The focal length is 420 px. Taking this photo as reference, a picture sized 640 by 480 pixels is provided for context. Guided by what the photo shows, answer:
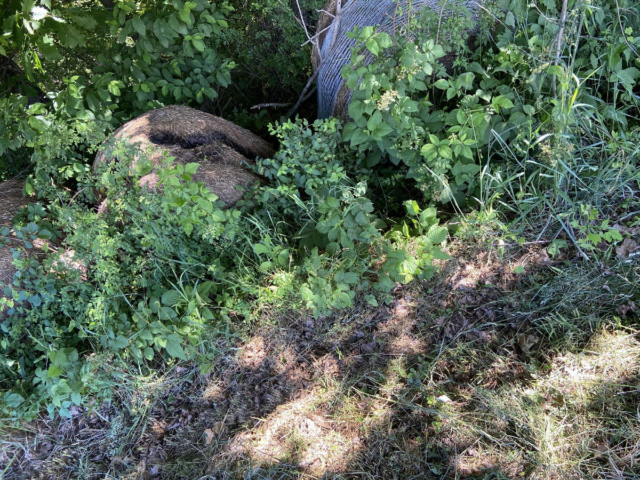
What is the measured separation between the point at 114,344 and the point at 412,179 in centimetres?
238

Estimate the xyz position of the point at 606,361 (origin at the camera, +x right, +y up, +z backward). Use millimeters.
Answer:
(1506, -640, -2205)

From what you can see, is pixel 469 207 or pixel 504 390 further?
pixel 469 207

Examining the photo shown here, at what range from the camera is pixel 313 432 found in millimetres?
2303

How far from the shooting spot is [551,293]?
2.49 m

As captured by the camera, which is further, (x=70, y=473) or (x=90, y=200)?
(x=90, y=200)

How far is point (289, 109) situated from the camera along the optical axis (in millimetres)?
4379

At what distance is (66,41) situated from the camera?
9.34ft

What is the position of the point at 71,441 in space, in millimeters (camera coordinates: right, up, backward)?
(-1523, -1236, -2570)

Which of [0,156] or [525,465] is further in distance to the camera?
[0,156]

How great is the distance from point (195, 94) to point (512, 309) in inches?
124

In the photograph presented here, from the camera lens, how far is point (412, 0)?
2934 mm

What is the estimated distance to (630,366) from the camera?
2.18 m

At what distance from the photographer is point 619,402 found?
208cm

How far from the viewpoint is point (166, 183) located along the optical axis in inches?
99.6

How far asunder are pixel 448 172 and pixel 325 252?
1.03 m

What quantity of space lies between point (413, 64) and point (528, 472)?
226 centimetres

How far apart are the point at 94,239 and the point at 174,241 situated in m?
0.51

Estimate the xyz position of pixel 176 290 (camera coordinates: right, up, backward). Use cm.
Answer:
(-91, -32, -267)

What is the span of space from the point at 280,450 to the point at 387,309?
103cm

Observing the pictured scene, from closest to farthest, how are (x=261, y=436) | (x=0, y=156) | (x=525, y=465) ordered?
1. (x=525, y=465)
2. (x=261, y=436)
3. (x=0, y=156)

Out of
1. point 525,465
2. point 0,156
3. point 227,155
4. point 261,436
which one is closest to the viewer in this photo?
point 525,465

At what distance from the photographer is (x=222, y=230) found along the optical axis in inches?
105
